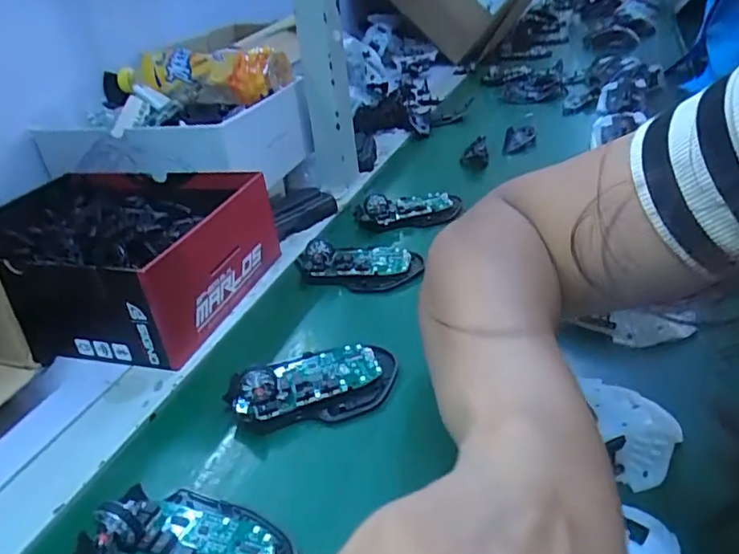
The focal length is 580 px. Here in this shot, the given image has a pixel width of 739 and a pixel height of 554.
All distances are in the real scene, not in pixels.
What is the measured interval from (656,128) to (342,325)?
266mm

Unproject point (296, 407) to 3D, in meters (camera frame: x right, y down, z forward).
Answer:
(-0.048, 0.086, 0.384)

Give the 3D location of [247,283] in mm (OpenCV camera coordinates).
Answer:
(-111, 5, 528)

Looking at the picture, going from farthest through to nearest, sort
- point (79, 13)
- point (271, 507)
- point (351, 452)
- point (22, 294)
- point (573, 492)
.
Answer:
point (79, 13) → point (22, 294) → point (351, 452) → point (271, 507) → point (573, 492)

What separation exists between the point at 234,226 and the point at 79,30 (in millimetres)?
330

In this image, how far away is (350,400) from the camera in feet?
1.273

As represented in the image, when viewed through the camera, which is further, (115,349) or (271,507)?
(115,349)

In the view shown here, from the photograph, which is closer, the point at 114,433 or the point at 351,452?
the point at 351,452

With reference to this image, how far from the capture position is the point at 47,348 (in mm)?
471

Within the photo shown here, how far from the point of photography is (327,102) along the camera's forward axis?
65.6 cm

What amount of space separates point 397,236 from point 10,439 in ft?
1.210

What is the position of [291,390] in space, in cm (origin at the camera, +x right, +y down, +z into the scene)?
(-5.2, 7.6, 39.2)

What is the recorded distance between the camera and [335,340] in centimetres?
44.7

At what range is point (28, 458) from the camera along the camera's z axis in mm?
390

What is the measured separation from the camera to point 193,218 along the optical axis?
0.575 metres

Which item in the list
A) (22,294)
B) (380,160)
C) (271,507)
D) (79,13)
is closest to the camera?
(271,507)

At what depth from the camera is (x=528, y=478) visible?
0.166 metres

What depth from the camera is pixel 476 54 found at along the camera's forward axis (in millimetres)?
1127

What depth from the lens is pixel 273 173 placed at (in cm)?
68.4

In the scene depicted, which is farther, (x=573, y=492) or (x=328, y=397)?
(x=328, y=397)

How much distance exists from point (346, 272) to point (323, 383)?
0.502 ft

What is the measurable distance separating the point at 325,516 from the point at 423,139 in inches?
24.45

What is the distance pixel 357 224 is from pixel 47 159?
0.346 metres
